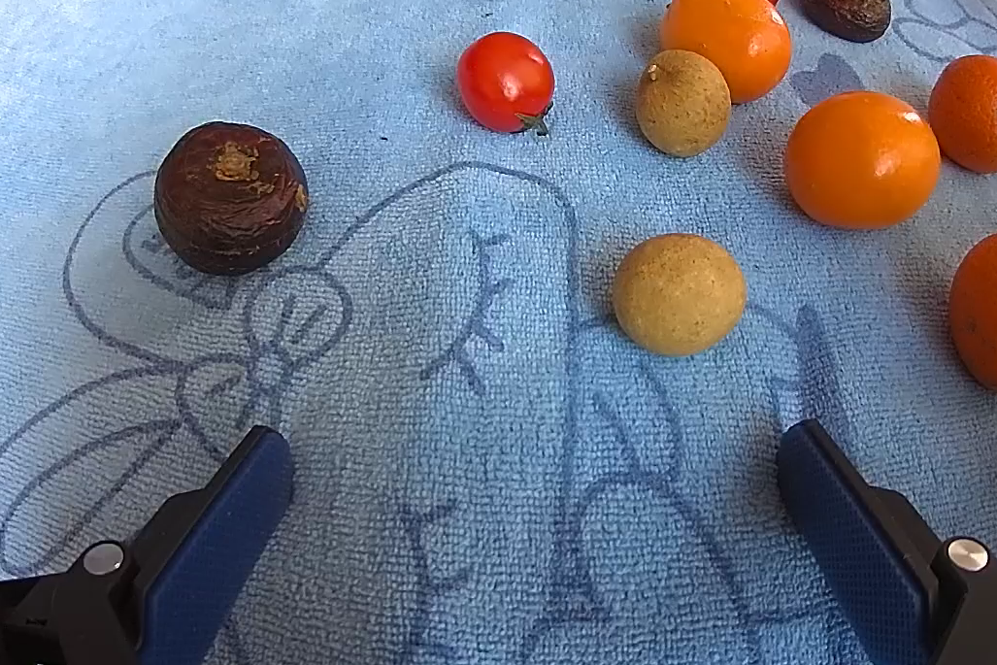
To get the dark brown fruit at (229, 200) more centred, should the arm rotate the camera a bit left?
Yes.
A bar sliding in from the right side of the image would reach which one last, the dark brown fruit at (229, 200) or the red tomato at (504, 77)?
The dark brown fruit.
